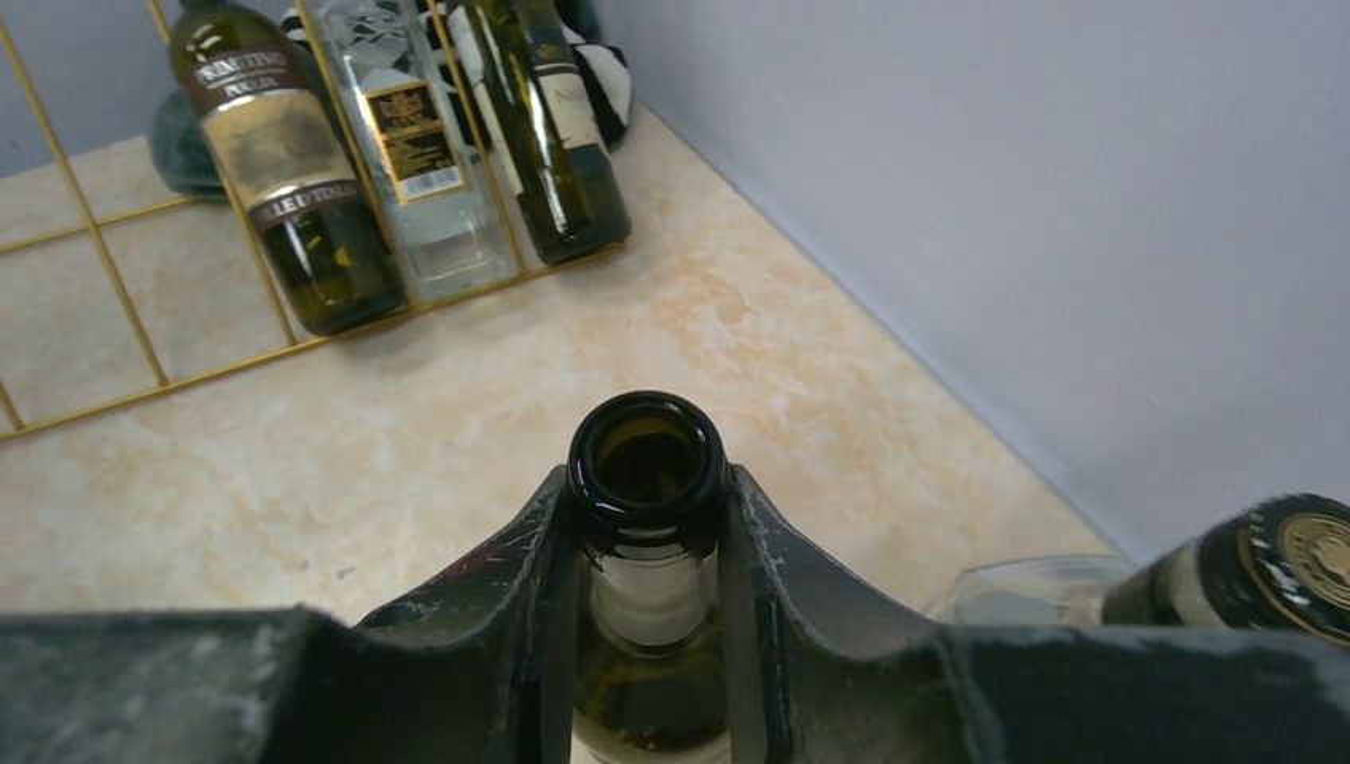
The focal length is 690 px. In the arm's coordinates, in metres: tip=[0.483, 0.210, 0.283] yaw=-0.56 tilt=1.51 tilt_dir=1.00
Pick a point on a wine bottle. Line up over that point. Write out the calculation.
Wine bottle: pixel (279, 152)
Spot straight below the gripper: (657, 481)
Error right in the picture ≈ -0.233 m
Error up in the picture ≈ 0.296 m
Picture right, in the arm's axes = (cos(yaw), sin(yaw)) = (cos(-0.56), sin(-0.56)) = (0.847, -0.531)
Picture up, in the arm's axes = (-sin(yaw), cos(yaw)) = (0.531, 0.847)
Move = error right × picture right + error up × picture up = -0.233 × (0.847, -0.531) + 0.296 × (0.531, 0.847) = (-0.040, 0.374) m
Target = tip + move = (0.483, 0.210) + (-0.040, 0.374) = (0.443, 0.584) m
Length of the move = √((-0.040)² + 0.374²) = 0.376 m
Lined up already (within 0.02 m)? 0.376 ≥ 0.02, so no
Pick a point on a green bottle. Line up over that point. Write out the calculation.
Green bottle: pixel (508, 38)
Spot straight below the gripper: (657, 481)
Error right in the picture ≈ -0.100 m
Error up in the picture ≈ 0.385 m
Picture right, in the arm's axes = (cos(yaw), sin(yaw)) = (cos(-0.56), sin(-0.56)) = (0.847, -0.531)
Picture up, in the arm's axes = (-sin(yaw), cos(yaw)) = (0.531, 0.847)
Move = error right × picture right + error up × picture up = -0.100 × (0.847, -0.531) + 0.385 × (0.531, 0.847) = (0.120, 0.379) m
Target = tip + move = (0.483, 0.210) + (0.120, 0.379) = (0.603, 0.589) m
Length of the move = √(0.120² + 0.379²) = 0.398 m
Lined up already (within 0.02 m)? 0.398 ≥ 0.02, so no
